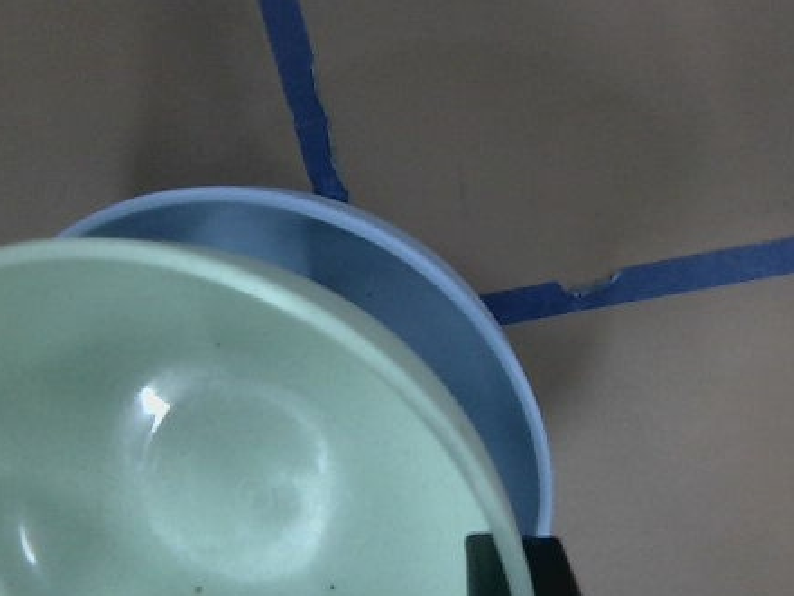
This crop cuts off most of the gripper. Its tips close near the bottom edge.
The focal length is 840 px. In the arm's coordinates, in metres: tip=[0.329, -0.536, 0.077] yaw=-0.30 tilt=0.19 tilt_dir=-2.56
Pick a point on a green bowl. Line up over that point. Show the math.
Green bowl: at (181, 484)
Going straight down, the gripper lands at: (531, 411)
Gap right in the picture: about -0.083 m
Gap up in the picture: about 0.001 m
Picture right, in the arm's axes = (cos(yaw), sin(yaw)) = (cos(-0.30), sin(-0.30)) = (0.955, -0.296)
Picture up, in the arm's axes = (-sin(yaw), cos(yaw)) = (0.296, 0.955)
Move = gap right * picture right + gap up * picture up = -0.083 * (0.955, -0.296) + 0.001 * (0.296, 0.955) = (-0.079, 0.026) m
New position = tip + move = (0.329, -0.536) + (-0.079, 0.026) = (0.250, -0.510) m
Length of the move = sqrt((-0.079)^2 + 0.026^2) = 0.083 m
Lined up to begin with (within 0.02 m)? 0.083 >= 0.02, so no
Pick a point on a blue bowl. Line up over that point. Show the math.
Blue bowl: at (480, 347)
Going straight down, the gripper lands at: (531, 411)
Gap right in the picture: about -0.012 m
Gap up in the picture: about 0.027 m
Picture right, in the arm's axes = (cos(yaw), sin(yaw)) = (cos(-0.30), sin(-0.30)) = (0.955, -0.296)
Picture up, in the arm's axes = (-sin(yaw), cos(yaw)) = (0.296, 0.955)
Move = gap right * picture right + gap up * picture up = -0.012 * (0.955, -0.296) + 0.027 * (0.296, 0.955) = (-0.003, 0.029) m
New position = tip + move = (0.329, -0.536) + (-0.003, 0.029) = (0.326, -0.507) m
Length of the move = sqrt((-0.003)^2 + 0.029^2) = 0.029 m
Lined up to begin with (within 0.02 m)? 0.029 >= 0.02, so no
